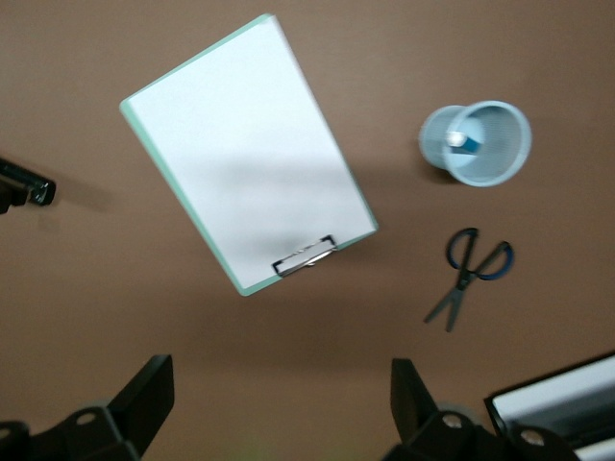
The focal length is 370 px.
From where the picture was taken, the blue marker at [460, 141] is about 16.0 inches away.
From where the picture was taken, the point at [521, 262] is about 21.0 inches away.
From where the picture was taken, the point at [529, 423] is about 23.0 inches away.
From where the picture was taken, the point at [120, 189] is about 19.8 inches away.
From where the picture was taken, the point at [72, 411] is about 24.0 inches away.
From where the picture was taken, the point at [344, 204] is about 20.0 inches away.
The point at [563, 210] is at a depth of 20.1 inches.
